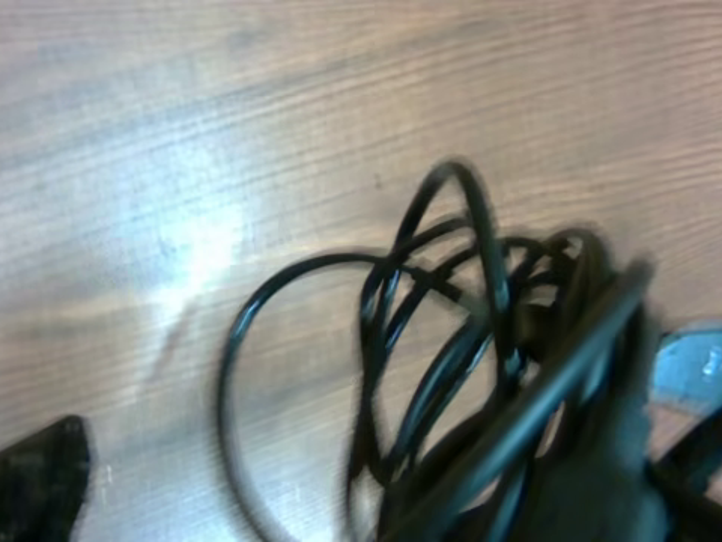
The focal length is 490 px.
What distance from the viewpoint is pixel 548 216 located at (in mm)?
358

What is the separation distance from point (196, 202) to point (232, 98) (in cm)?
6.1

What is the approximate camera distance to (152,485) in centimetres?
23.3

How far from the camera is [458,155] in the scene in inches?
12.82

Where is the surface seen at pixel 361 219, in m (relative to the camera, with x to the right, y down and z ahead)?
(0.000, -0.031, 0.292)

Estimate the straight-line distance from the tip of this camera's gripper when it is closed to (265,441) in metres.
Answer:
0.179

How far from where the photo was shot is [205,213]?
0.825ft

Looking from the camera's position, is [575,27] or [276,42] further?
[575,27]

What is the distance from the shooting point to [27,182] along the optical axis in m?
0.216

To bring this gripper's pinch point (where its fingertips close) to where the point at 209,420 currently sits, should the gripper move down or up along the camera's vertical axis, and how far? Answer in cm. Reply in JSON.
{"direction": "down", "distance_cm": 4.3}

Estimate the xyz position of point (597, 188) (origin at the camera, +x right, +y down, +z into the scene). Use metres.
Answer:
(0.179, -0.062, 0.382)

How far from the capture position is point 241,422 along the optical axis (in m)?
0.254

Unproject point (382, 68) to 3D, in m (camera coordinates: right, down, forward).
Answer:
(0.013, -0.125, 0.305)

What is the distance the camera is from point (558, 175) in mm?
364

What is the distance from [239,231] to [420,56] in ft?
0.546

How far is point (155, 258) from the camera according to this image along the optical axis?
0.240 meters

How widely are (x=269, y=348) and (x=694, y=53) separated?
0.451 meters

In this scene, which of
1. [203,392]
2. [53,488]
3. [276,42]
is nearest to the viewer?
[53,488]

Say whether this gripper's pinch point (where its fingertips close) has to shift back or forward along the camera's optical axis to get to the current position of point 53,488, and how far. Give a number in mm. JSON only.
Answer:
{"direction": "back", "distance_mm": 17}

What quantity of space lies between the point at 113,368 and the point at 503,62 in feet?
1.034

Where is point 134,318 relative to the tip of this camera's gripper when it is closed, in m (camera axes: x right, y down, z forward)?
(-0.104, -0.010, 0.139)

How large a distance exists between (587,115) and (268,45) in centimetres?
24.9

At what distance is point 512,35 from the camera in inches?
13.92

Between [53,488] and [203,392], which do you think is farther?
[203,392]

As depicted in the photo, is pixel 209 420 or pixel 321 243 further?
pixel 321 243

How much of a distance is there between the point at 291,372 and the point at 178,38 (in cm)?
18.8

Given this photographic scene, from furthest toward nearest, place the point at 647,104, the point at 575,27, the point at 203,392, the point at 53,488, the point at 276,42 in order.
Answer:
the point at 647,104 > the point at 575,27 > the point at 276,42 > the point at 203,392 > the point at 53,488
